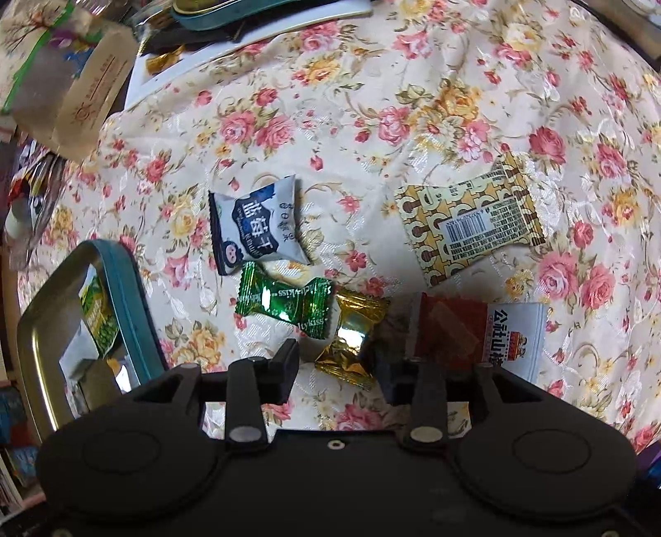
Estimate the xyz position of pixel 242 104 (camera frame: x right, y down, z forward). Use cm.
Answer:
(-6.8, -11.8, 18.8)

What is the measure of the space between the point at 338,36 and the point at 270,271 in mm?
165

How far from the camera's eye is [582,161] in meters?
0.135

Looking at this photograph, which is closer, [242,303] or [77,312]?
[242,303]

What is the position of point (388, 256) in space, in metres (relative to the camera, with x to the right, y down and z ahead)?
(0.027, -0.008, 0.164)

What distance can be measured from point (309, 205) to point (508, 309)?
0.124 metres

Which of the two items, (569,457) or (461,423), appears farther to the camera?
(461,423)

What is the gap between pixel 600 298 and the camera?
132 mm

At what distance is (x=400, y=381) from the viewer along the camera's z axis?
0.094 meters

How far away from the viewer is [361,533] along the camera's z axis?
0.109 ft

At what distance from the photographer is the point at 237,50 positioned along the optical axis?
0.176 m

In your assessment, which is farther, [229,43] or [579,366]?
[229,43]

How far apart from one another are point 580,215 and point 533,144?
0.163ft

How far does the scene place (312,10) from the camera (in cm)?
15.9

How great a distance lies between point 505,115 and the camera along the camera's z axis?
144 millimetres

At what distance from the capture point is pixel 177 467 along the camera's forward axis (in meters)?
0.042

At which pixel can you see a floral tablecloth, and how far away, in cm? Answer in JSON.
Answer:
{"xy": [372, 123], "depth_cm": 16.6}

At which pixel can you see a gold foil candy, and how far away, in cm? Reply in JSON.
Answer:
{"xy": [351, 338], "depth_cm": 15.8}

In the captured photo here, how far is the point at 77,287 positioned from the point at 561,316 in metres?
0.397
